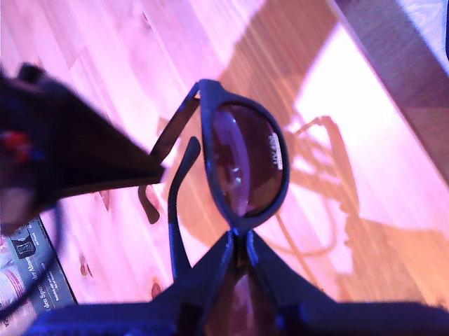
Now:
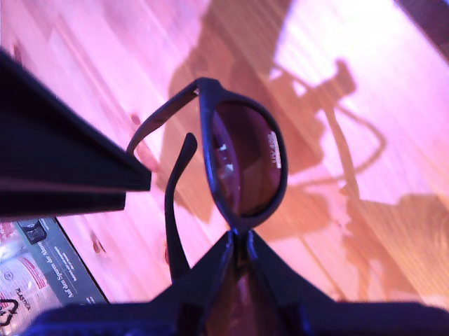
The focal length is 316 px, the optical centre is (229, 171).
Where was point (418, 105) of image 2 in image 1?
[410, 197]
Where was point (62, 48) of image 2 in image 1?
[82, 78]
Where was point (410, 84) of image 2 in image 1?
[404, 178]
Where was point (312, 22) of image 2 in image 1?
[321, 106]
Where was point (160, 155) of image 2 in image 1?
[162, 194]
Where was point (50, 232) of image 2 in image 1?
[39, 248]
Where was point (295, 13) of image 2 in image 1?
[306, 95]
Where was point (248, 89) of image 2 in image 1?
hidden
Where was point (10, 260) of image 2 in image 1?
out of view
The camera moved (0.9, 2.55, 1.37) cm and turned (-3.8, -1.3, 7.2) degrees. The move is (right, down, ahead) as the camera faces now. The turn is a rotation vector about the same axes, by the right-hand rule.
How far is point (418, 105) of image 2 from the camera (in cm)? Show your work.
Match in image 1: (410, 197)
Lens distortion: small
Without the rotation = (410, 197) rotated by (3.8, 1.3, -7.2) degrees = (420, 153)
Disparity in y = 153 − 105 = 48 px
Pixels from centre = 153 − 171 = -18 px
Depth = (focal length × move down − pixels from centre × move ahead) ÷ disparity = (316 × 2.55 − (-18) × 1.37) ÷ 48 = (805.8 − (-24.66)) ÷ 48 = 830.46 ÷ 48 = 17.3 cm
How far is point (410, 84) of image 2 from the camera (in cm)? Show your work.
Match in image 1: (404, 178)
Lens distortion: small
Without the rotation = (404, 178) rotated by (3.8, 1.3, -7.2) degrees = (412, 134)
Disparity in y = 134 − 84 = 50 px
Pixels from centre = 134 − 171 = -37 px
Depth = (focal length × move down − pixels from centre × move ahead) ÷ disparity = (316 × 2.55 − (-37) × 1.37) ÷ 50 = (805.8 − (-50.69)) ÷ 50 = 856.49 ÷ 50 = 17.1 cm
